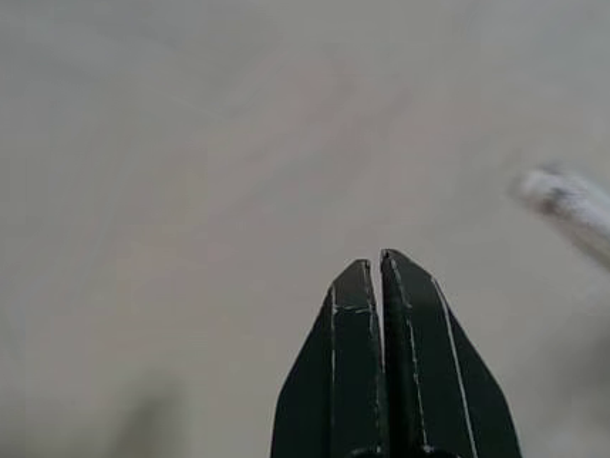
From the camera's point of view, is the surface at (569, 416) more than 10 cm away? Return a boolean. True
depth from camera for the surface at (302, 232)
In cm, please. Around 32.2 cm
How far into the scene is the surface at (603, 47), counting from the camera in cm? Around 41.7 cm
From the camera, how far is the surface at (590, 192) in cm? Around 33.8 cm
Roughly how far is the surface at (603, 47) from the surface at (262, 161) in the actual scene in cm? Around 27.4 cm
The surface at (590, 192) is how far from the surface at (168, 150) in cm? Around 25.4 cm
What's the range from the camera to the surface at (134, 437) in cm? Around 26.2 cm
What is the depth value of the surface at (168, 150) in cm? Around 34.9 cm
